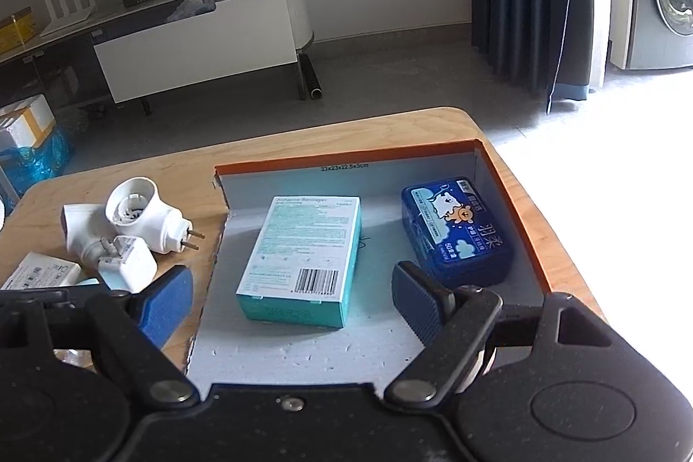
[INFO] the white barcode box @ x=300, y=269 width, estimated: 2.7 inches
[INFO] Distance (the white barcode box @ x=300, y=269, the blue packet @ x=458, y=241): 4.0 inches
